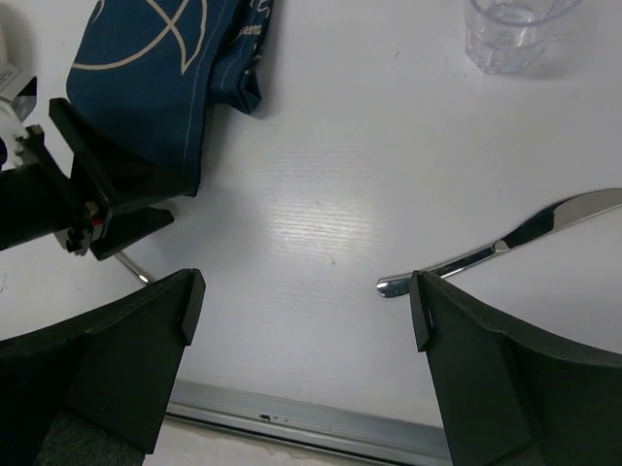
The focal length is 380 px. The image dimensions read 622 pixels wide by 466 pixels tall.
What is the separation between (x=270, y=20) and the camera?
402 millimetres

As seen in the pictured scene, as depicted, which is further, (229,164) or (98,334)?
(229,164)

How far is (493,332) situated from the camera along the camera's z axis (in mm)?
85

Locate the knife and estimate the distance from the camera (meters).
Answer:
[505,248], 0.327 meters

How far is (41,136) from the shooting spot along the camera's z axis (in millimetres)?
294

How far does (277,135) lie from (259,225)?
95 millimetres

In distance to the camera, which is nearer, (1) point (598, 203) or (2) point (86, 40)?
(1) point (598, 203)

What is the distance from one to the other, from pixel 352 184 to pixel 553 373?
0.314m

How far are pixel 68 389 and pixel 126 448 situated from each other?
3.3 cm

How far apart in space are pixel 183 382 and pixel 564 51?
19.04 inches

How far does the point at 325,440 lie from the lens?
1.178 feet

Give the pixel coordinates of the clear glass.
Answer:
[510, 34]

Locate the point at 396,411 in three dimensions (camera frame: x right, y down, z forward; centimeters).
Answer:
(6.9, 16.4, 34.4)

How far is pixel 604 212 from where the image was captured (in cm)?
30.9

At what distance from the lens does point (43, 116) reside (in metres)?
0.479

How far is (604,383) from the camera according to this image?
0.050 meters

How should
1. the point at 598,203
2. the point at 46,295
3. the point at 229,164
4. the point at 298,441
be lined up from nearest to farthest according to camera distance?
the point at 598,203 → the point at 298,441 → the point at 229,164 → the point at 46,295

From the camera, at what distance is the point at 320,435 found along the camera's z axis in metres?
0.360

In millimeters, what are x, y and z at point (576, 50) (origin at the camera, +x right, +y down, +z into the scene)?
(221, -154, 324)
